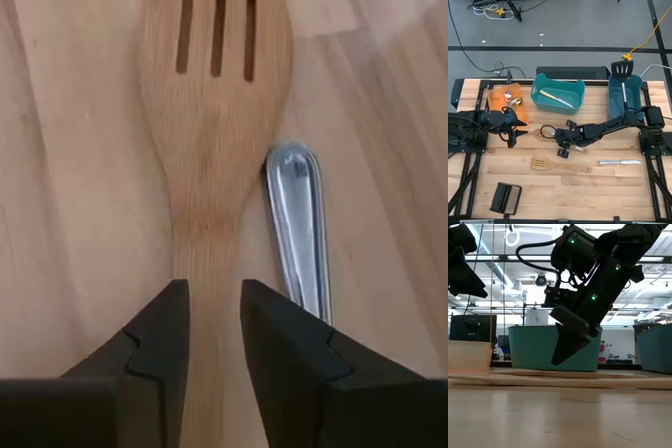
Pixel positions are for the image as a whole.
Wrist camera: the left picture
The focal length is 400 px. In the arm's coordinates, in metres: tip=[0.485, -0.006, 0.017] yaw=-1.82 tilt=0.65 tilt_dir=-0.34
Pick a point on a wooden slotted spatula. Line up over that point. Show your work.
Wooden slotted spatula: pixel (215, 137)
Where the gripper would land: (212, 302)
Error right in the image ≈ 0.001 m
Error up in the image ≈ 0.056 m
Image right, in the arm's axes = (cos(yaw), sin(yaw)) = (cos(-1.82), sin(-1.82)) = (-0.247, -0.969)
Image up, in the arm's axes = (-sin(yaw), cos(yaw)) = (0.969, -0.247)
Move = error right × image right + error up × image up = 0.001 × (-0.247, -0.969) + 0.056 × (0.969, -0.247) = (0.054, -0.015) m
Target = tip + move = (0.485, -0.006) + (0.054, -0.015) = (0.539, -0.021) m
Distance to move = √(0.054² + (-0.015)²) = 0.056 m
Already lined up (within 0.02 m)? 0.056 ≥ 0.02, so no
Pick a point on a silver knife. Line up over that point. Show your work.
Silver knife: pixel (299, 236)
Where the gripper would land: (212, 302)
Error right in the image ≈ 0.030 m
Error up in the image ≈ 0.022 m
Image right, in the arm's axes = (cos(yaw), sin(yaw)) = (cos(-1.82), sin(-1.82)) = (-0.247, -0.969)
Image up, in the arm's axes = (-sin(yaw), cos(yaw)) = (0.969, -0.247)
Move = error right × image right + error up × image up = 0.030 × (-0.247, -0.969) + 0.022 × (0.969, -0.247) = (0.014, -0.035) m
Target = tip + move = (0.485, -0.006) + (0.014, -0.035) = (0.499, -0.041) m
Distance to move = √(0.014² + (-0.035)²) = 0.038 m
Already lined up (within 0.02 m)? 0.038 ≥ 0.02, so no
